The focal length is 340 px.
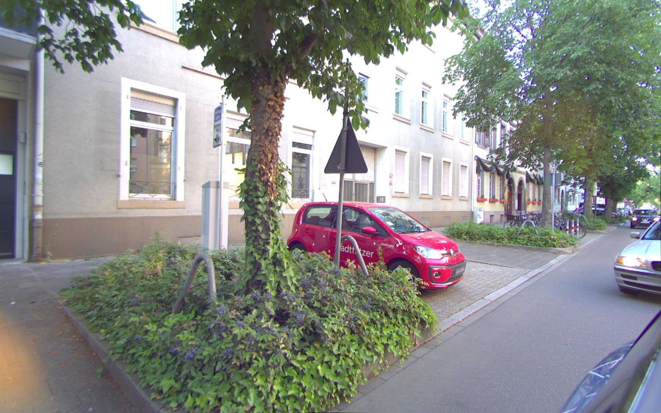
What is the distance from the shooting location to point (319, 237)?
22.0ft

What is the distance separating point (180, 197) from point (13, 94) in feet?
11.9

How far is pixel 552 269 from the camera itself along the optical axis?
816cm

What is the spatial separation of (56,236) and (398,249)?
6.58 metres

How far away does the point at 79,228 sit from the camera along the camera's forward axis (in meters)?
6.99

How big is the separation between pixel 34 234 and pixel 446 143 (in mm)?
18270

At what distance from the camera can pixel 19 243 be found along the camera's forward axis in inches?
266

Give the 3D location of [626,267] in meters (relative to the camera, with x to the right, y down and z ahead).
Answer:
(4.97, 1.04, 5.65)

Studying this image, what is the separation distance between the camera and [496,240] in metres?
12.5

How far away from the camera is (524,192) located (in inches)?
1275

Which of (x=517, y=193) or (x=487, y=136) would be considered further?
(x=517, y=193)

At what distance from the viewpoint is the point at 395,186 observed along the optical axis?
1555 centimetres

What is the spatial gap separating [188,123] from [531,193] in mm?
34143

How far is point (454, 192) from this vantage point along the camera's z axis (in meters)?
20.2

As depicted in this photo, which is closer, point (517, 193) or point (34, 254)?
point (34, 254)

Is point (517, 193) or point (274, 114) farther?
point (517, 193)

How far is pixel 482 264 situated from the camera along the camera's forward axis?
8424mm

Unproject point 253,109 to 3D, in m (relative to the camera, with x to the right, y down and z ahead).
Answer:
(-0.69, -0.86, 3.27)

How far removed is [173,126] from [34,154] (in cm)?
285

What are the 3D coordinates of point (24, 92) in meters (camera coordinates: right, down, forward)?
(-5.96, -2.10, 6.77)

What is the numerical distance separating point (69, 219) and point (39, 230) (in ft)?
1.74

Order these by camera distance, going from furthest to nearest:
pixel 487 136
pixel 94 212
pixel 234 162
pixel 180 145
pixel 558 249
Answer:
pixel 487 136
pixel 234 162
pixel 558 249
pixel 180 145
pixel 94 212

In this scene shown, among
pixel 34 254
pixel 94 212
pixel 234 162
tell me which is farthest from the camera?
pixel 234 162
